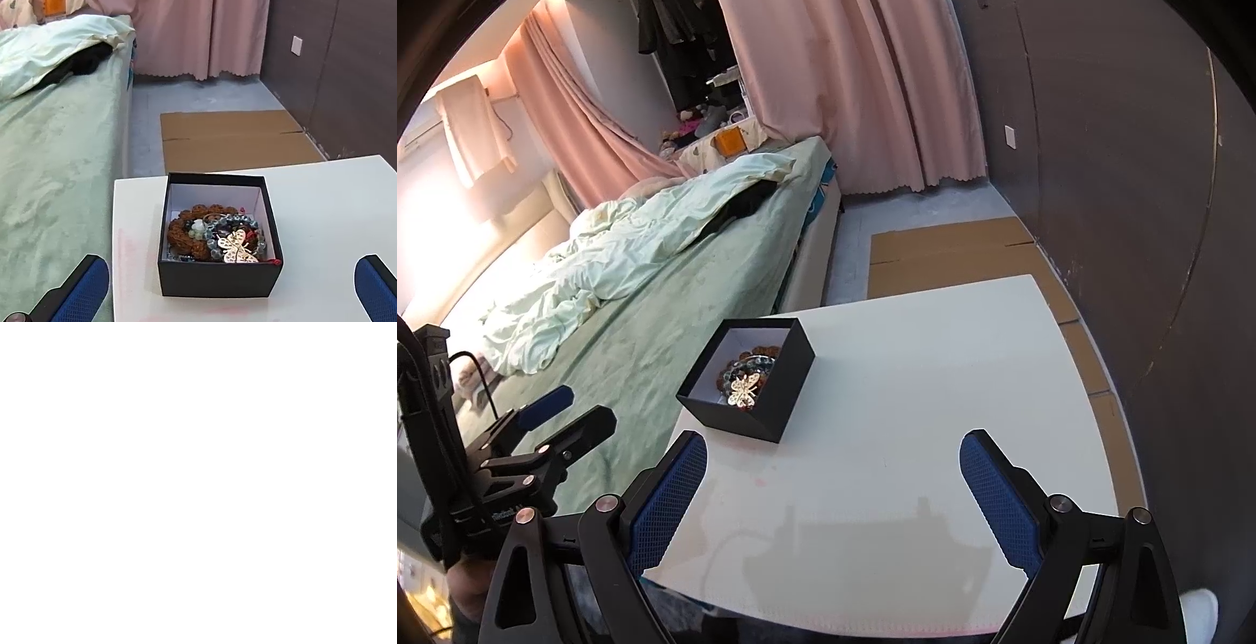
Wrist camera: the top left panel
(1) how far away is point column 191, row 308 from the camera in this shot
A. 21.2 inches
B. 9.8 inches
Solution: B. 9.8 inches
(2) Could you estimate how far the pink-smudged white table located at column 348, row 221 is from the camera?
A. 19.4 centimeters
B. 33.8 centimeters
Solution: B. 33.8 centimeters
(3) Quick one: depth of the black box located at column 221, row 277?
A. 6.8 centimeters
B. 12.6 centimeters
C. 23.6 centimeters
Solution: C. 23.6 centimeters
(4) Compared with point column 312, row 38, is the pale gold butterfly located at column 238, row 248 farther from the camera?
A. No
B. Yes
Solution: A. No
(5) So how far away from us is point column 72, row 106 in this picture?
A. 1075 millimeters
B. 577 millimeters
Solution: B. 577 millimeters
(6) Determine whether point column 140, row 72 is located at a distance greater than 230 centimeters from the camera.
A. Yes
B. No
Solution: B. No
